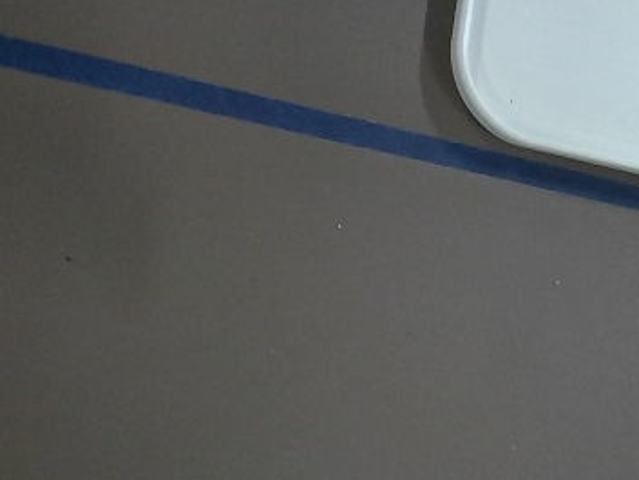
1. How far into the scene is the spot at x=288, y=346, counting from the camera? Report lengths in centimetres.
28.4 centimetres
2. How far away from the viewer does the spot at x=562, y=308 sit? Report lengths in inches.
12.4 inches
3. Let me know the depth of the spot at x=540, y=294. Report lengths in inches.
12.3 inches
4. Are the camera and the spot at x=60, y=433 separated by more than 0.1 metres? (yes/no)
yes
